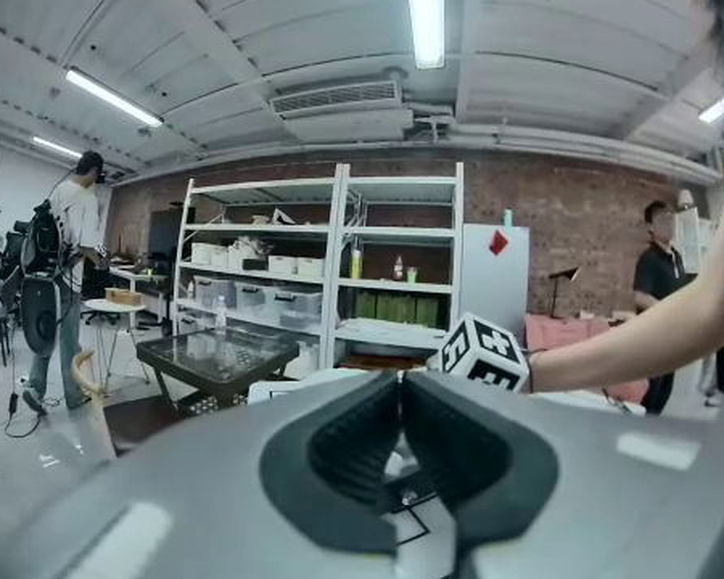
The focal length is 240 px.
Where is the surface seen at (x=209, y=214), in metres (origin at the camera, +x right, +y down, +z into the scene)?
(-2.299, -1.043, 3.260)

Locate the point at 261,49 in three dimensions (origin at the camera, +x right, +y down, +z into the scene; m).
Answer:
(-0.977, -2.059, 1.464)

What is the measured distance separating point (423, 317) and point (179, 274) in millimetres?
2849

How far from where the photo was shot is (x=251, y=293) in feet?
7.31

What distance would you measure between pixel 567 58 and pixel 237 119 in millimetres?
3784

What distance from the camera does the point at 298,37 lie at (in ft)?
4.45

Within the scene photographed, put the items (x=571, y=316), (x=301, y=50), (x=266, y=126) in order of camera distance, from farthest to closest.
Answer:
(x=266, y=126) → (x=571, y=316) → (x=301, y=50)

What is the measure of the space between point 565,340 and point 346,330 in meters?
1.66

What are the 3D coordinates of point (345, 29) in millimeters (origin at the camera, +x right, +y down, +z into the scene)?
(-204, -1993, 1256)

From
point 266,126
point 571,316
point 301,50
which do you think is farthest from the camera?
point 266,126

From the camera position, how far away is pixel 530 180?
208.2cm

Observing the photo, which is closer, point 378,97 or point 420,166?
point 378,97

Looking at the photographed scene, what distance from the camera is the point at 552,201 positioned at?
2028 mm

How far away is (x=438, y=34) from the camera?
914mm

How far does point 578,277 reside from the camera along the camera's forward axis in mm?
2011

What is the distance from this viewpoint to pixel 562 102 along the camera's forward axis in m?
1.50

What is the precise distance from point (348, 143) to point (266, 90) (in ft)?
3.53

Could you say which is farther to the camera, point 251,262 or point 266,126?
point 266,126

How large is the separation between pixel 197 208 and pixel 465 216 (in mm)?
3814

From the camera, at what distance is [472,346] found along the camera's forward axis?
0.21m

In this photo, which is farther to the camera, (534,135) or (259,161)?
(259,161)

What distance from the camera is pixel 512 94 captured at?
162.6 centimetres

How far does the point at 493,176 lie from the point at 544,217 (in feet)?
2.40
